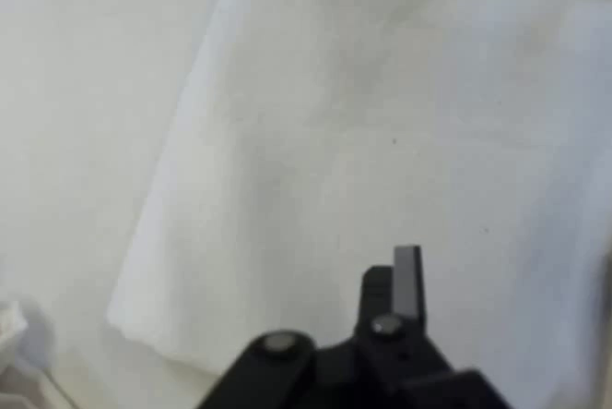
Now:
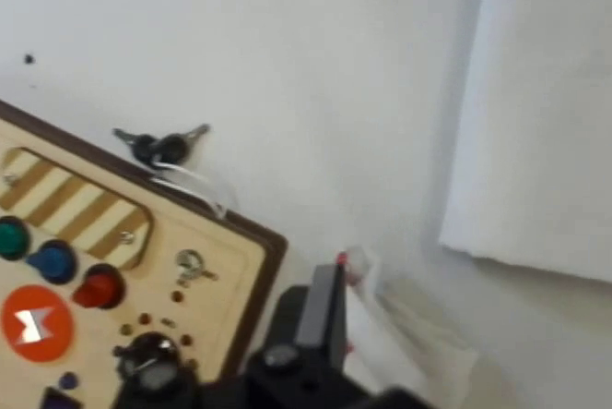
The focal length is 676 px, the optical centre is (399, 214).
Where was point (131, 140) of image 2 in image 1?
out of view
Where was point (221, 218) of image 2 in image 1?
out of view
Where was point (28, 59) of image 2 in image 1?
out of view
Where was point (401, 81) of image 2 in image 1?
[113, 100]
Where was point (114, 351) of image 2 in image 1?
out of view
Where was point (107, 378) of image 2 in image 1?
out of view
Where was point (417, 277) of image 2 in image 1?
[90, 356]
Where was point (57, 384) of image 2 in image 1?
out of view
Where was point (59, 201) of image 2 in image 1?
out of view
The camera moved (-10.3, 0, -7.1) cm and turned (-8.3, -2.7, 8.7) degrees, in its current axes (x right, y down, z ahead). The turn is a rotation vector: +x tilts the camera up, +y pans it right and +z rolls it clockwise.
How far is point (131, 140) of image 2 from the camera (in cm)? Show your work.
Match in image 1: out of view, so can't triangulate
Estimated depth ~ 34.8 cm
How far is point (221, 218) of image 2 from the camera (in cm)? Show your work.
Match in image 1: out of view, so can't triangulate
Estimated depth ~ 32.6 cm
